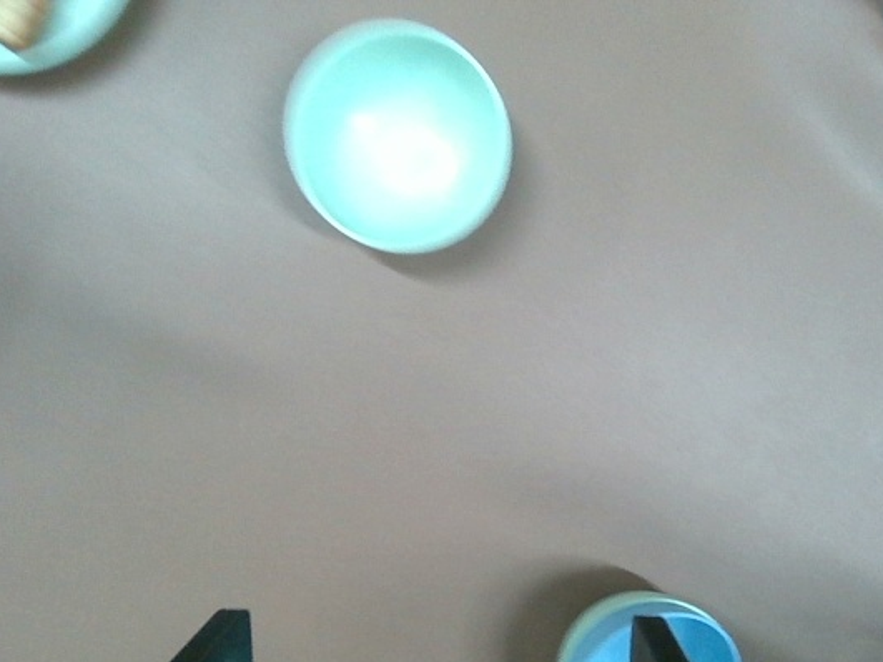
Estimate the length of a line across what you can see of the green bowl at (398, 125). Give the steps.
Physical span ≈ 13.4 cm
Opposite edges: (321, 213), (474, 60)
Span in pixels = √((474 − 321)² + (213 − 60)²) = 216 px
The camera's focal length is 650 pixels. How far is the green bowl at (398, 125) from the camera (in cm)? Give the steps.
Depth = focal length × physical span / span in pixels = 650 × 13.4 / 216 = 40.3 cm
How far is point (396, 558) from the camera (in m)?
0.490
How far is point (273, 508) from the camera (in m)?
0.477
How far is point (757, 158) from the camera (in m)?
0.472
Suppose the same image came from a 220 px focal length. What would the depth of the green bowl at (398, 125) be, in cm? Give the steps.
Depth = focal length × physical span / span in pixels = 220 × 13.4 / 216 = 13.6 cm
